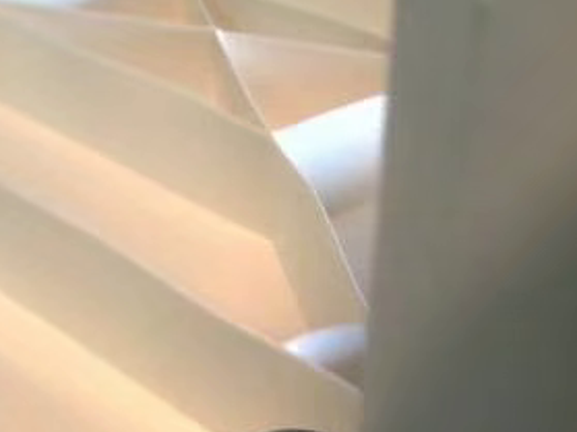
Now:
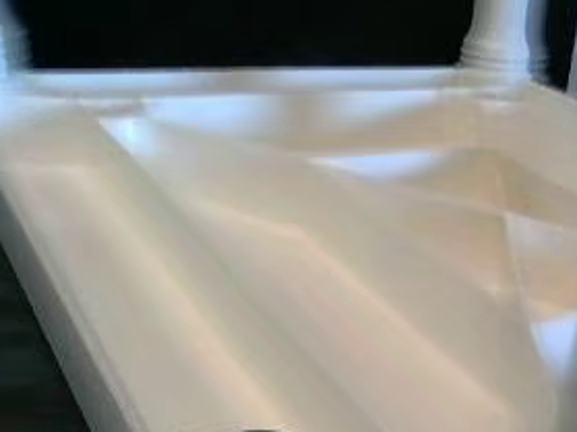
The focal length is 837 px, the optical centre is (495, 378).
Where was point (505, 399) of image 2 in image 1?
[262, 211]
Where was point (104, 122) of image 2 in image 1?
out of view
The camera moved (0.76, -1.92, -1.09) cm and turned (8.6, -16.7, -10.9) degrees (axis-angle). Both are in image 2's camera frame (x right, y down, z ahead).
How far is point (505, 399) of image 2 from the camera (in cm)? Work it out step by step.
In image 1: (262, 211)
Lens distortion: small
With the camera's turn undone = (262, 211) rotated by (-8.6, 16.7, 10.9) degrees = (535, 326)
Disparity in y = 326 - 399 = -73 px
Pixels from centre = 326 - 378 = -52 px
Depth = (focal length * move down - pixels from centre * move ahead) / disparity = (837 * (-1.92) - (-52) * (-1.09)) / (-73) = (-1607.04 - 56.68) / (-73) = -1663.72 / (-73) = 22.8 cm
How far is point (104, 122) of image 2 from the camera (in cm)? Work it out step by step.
In image 1: out of view, so can't triangulate
Depth: about 36.9 cm
